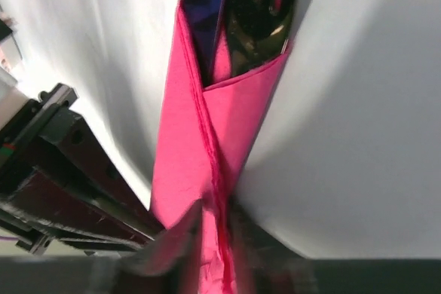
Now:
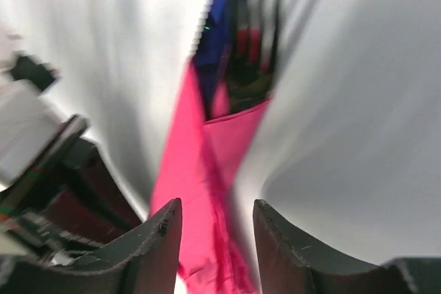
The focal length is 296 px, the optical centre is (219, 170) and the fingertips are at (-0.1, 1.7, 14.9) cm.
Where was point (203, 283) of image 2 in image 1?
[209, 281]
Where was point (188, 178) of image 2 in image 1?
[187, 160]
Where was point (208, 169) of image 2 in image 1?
[209, 148]
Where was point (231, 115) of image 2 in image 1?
[237, 77]
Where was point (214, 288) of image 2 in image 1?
[221, 288]
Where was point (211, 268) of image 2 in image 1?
[218, 265]
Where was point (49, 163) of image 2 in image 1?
[24, 138]
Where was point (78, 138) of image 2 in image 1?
[60, 109]
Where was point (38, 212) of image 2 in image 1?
[5, 199]
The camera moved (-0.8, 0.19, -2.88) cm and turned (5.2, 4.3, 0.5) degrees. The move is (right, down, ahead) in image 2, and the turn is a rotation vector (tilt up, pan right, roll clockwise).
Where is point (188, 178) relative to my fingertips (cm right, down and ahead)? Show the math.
Same point in image 1: (187, 160)
Lens distortion: small
With the camera's turn undone = (187, 160) rotated by (-5.2, -4.3, -0.5) degrees = (164, 187)
Disparity in x = 164 - 188 = -24 px
Pixels from centre = 164 - 219 = -55 px
Depth = (focal length · move right - pixels from centre · move ahead) / disparity = (296 · (-0.8) - (-55) · (-2.88)) / (-24) = (-236.8 - 158.4) / (-24) = -395.2 / (-24) = 16.5 cm
Right of the camera = (x - centre x) · depth / focal length = (188 - 219) · 16.5 / 296 = -1.7 cm
Down from the camera = (y - centre y) · depth / focal length = (178 - 170) · 16.5 / 296 = 0.4 cm
From the fingertips = (right, down, depth) - fingertips = (-1.7, 0.4, 16.5) - (-0.1, 1.7, 14.9) = (-1.6, -1.3, 1.6) cm
Would the fingertips close on that exact spot? no
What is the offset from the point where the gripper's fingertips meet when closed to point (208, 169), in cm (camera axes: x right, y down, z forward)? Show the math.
Same point in image 1: (209, 148)
Lens distortion: small
With the camera's turn undone = (209, 148) rotated by (-5.2, -4.3, -0.5) degrees = (187, 175)
Disparity in x = 187 - 208 = -21 px
Pixels from centre = 187 - 219 = -32 px
Depth = (focal length · move right - pixels from centre · move ahead) / disparity = (296 · (-0.8) - (-32) · (-2.88)) / (-21) = (-236.8 - 92.16) / (-21) = -328.96 / (-21) = 15.7 cm
Right of the camera = (x - centre x) · depth / focal length = (208 - 219) · 15.7 / 296 = -0.6 cm
Down from the camera = (y - centre y) · depth / focal length = (169 - 170) · 15.7 / 296 = -0.1 cm
From the fingertips = (right, down, depth) - fingertips = (-0.6, -0.1, 15.7) - (-0.1, 1.7, 14.9) = (-0.5, -1.8, 0.8) cm
Would the fingertips close on that exact spot? no
